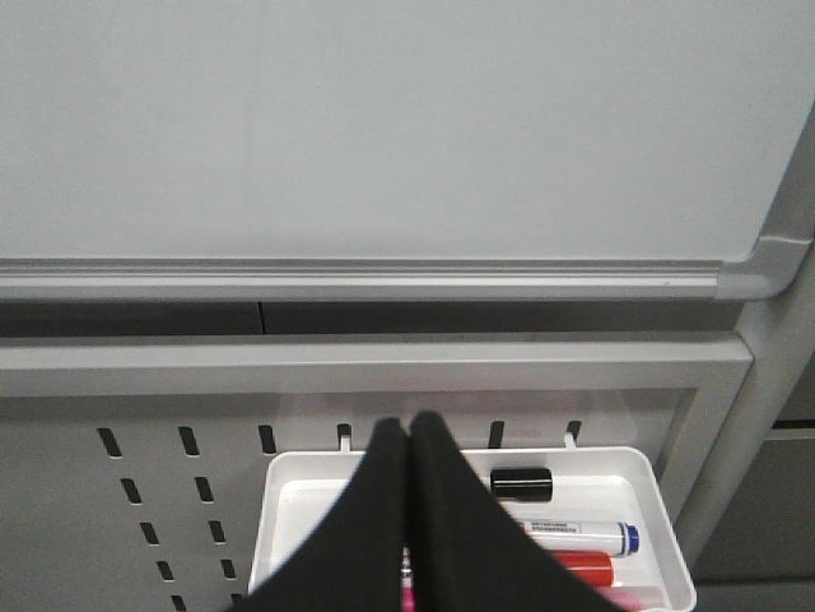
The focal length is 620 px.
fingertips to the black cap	229 mm.
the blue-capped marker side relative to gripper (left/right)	Right.
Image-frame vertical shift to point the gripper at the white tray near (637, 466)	Down.
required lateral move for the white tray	Right.
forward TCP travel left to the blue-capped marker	146 mm.
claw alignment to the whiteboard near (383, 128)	9 mm to the left, 47 mm up.
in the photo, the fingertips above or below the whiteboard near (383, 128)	Below.
